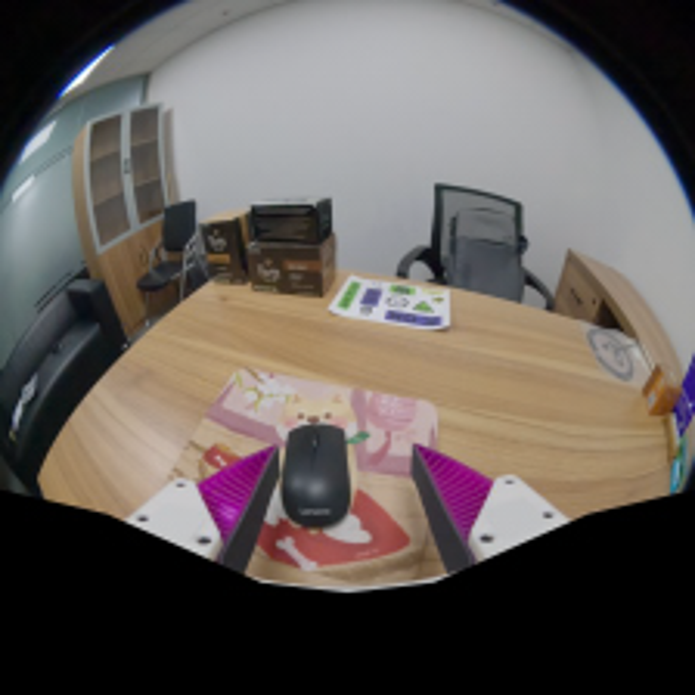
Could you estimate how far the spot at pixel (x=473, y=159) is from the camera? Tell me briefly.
Along the camera's viewing axis, the spot at pixel (x=473, y=159) is 1109 millimetres out.
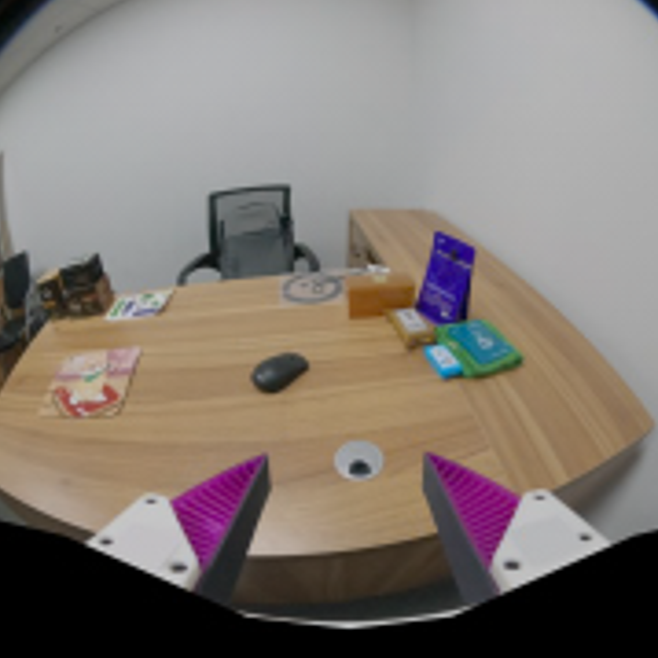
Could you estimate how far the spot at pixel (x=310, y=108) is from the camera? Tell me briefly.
Along the camera's viewing axis, the spot at pixel (x=310, y=108) is 1553 millimetres out.
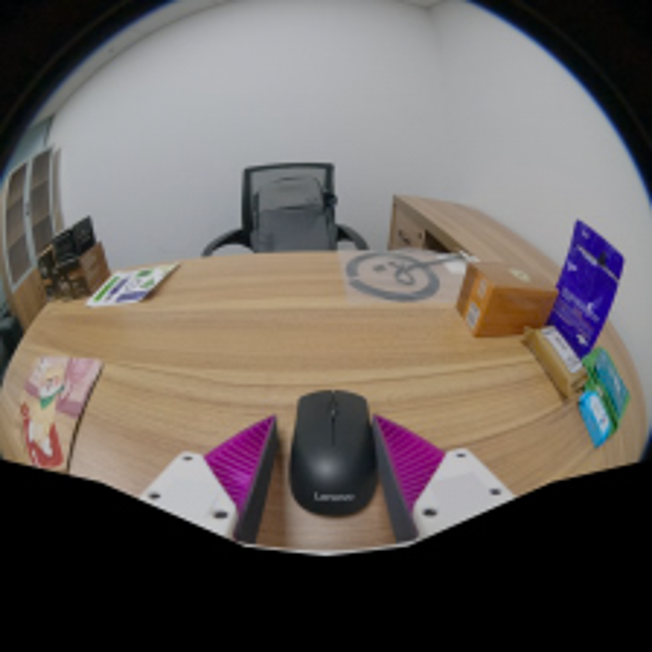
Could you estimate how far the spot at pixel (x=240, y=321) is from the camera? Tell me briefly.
Along the camera's viewing axis, the spot at pixel (x=240, y=321) is 305 millimetres out.
